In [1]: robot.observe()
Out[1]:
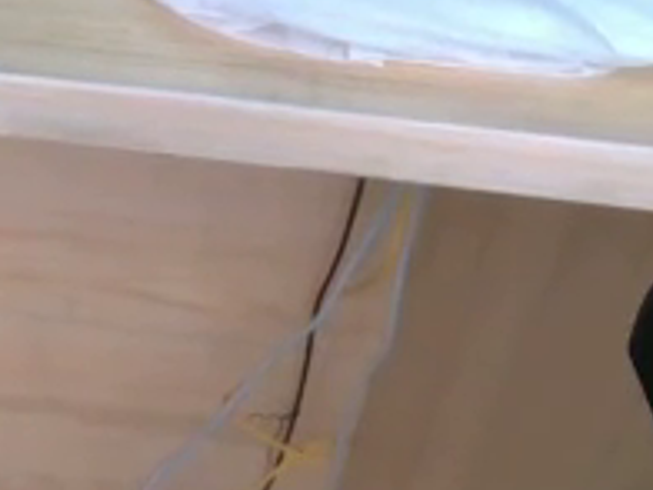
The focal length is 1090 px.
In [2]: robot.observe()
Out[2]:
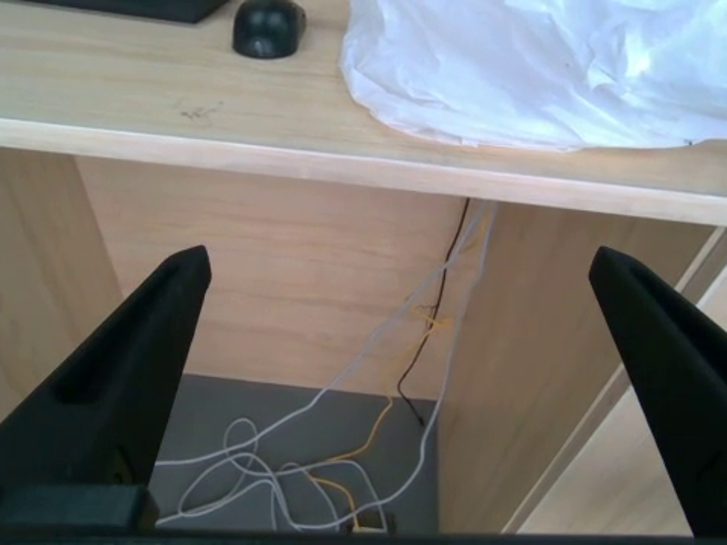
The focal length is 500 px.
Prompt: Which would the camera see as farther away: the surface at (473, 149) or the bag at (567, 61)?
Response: surface at (473, 149)

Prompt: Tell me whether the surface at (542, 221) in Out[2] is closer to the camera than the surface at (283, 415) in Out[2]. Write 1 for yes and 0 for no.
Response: 1

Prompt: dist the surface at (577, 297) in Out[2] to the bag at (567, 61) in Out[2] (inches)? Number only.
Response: 12.2

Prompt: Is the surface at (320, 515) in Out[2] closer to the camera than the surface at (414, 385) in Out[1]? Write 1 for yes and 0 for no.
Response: 0

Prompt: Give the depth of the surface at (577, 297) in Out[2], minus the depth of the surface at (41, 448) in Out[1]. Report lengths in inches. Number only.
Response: -20.5

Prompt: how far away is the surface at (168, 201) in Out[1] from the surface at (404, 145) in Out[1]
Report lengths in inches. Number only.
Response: 23.8

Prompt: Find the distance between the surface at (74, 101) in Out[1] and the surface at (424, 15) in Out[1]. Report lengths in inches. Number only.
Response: 4.0

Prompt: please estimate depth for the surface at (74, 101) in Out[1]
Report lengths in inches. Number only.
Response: 10.3

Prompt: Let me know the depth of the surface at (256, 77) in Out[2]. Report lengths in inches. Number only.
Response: 13.7

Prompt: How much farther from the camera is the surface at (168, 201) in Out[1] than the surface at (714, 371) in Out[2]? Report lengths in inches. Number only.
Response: 30.3

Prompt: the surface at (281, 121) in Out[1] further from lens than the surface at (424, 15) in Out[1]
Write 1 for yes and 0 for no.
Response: 0

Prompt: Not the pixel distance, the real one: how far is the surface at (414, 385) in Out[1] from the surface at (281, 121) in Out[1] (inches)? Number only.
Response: 22.9

